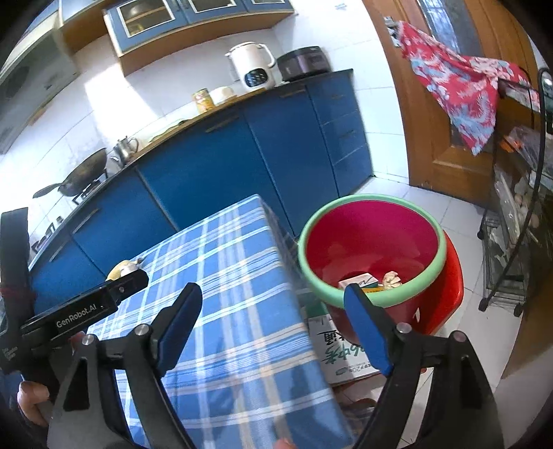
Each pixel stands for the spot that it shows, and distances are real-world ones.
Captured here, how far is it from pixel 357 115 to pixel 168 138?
1095 millimetres

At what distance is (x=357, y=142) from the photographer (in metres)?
1.196

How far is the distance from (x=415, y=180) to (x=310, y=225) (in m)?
1.128

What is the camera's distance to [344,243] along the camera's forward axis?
0.449 m

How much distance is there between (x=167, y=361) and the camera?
62mm

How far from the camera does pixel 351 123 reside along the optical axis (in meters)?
1.120

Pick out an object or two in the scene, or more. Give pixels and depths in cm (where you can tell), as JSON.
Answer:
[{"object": "small carton", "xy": [358, 280]}, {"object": "wire rack", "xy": [518, 225]}, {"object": "cardboard box", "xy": [342, 349], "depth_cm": 40.4}]

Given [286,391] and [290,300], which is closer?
[286,391]

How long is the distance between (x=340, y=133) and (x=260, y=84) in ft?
1.746

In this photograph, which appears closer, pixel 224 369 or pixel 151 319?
pixel 224 369

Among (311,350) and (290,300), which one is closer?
(311,350)

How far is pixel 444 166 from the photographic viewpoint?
0.863m

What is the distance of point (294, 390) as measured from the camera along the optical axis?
6.44 inches

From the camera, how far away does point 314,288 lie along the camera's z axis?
0.285m

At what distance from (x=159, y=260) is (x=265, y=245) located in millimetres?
296

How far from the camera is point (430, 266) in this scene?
21.3cm

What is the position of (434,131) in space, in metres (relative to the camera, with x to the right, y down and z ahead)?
(0.840, -0.514, 0.793)

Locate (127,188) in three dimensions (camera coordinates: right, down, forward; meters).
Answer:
(-0.534, -0.144, 0.624)
